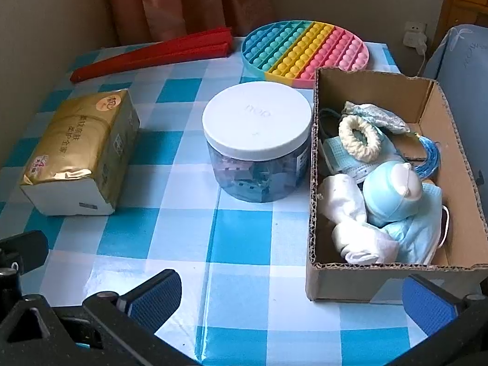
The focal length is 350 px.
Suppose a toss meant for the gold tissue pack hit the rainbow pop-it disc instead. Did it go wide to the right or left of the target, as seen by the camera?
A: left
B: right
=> B
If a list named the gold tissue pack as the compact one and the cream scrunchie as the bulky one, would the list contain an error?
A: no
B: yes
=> B
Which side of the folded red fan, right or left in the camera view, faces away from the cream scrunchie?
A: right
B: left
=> B
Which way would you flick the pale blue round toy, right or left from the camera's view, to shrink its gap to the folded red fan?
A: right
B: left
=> B
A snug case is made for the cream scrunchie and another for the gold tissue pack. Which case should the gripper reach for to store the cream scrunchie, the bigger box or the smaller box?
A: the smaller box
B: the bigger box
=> A
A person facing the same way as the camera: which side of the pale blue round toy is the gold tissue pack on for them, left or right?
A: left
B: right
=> A
